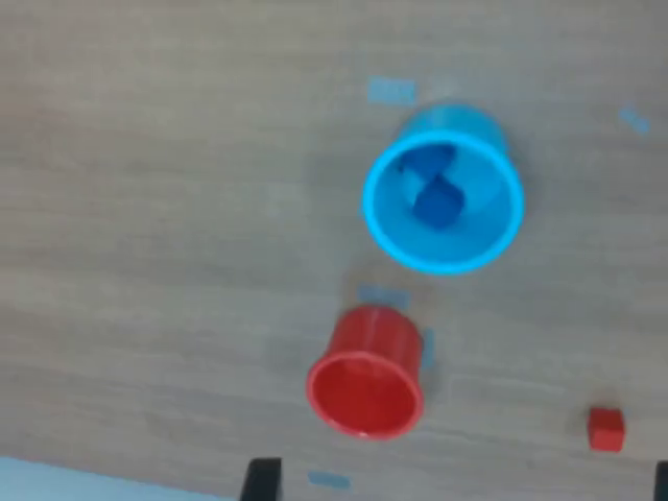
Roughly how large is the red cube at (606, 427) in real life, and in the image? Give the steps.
True size ≈ 3.5 cm
Edges: (606, 408), (606, 451)
Apparent size = 451 - 408 = 43 px
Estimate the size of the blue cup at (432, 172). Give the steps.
True size ≈ 10.8 cm
Edges: (413, 117), (468, 271)
Apparent size = √((468 - 413)² + (271 - 117)²) = 164 px
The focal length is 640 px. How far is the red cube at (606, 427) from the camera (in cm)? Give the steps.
Depth = focal length · true size / apparent size = 640 · 3.5 / 43 = 52.1 cm
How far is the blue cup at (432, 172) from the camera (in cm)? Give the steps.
Depth = focal length · true size / apparent size = 640 · 10.8 / 164 = 42.1 cm
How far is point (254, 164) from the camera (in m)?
0.50
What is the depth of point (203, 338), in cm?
61.7
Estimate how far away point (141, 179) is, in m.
0.53
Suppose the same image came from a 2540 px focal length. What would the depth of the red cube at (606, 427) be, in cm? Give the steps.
Depth = focal length · true size / apparent size = 2540 · 3.5 / 43 = 206.7 cm
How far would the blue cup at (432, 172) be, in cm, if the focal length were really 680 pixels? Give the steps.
Depth = focal length · true size / apparent size = 680 · 10.8 / 164 = 44.8 cm
